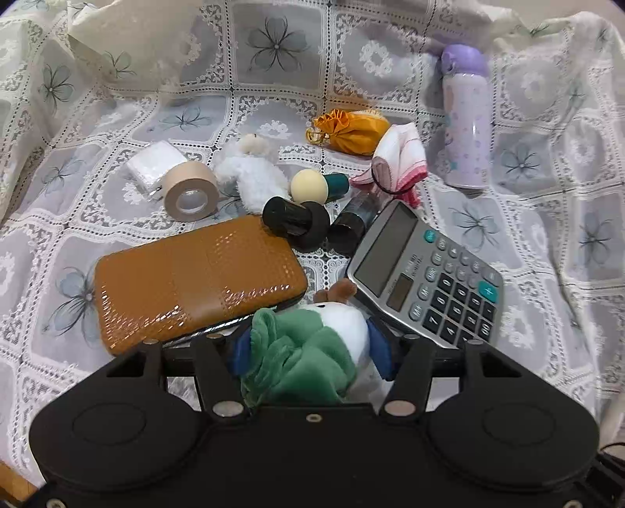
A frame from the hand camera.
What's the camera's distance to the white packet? 23.3 centimetres.
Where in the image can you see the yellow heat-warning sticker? Not in this picture.
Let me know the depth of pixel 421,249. 24.5 centimetres.
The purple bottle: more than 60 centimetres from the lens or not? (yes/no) No.
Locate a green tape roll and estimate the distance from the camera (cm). No green tape roll in view.
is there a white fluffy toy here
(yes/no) Yes.
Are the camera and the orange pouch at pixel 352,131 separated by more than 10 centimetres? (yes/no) Yes.
